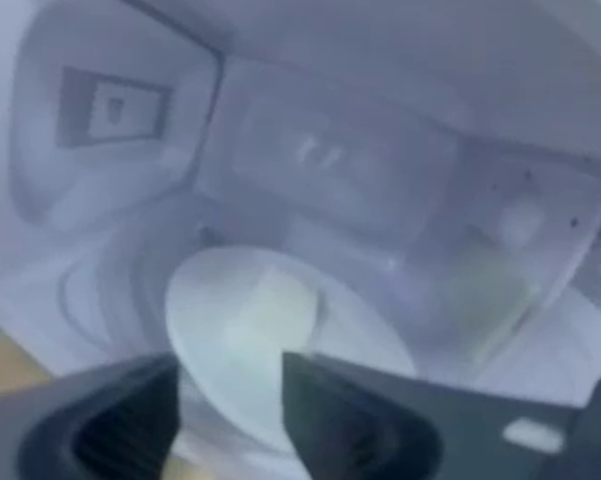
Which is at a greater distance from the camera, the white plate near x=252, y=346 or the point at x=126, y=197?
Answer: The point at x=126, y=197 is the more distant one.
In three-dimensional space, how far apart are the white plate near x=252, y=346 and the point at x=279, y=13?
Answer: Around 201 mm, point to point.
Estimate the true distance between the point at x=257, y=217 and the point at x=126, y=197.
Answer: Around 152 mm.
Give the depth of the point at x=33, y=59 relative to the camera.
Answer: It's about 67 mm away.
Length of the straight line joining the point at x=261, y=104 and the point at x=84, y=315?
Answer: Around 264 mm, point to point.
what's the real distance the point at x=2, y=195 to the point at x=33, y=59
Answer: roughly 66 mm
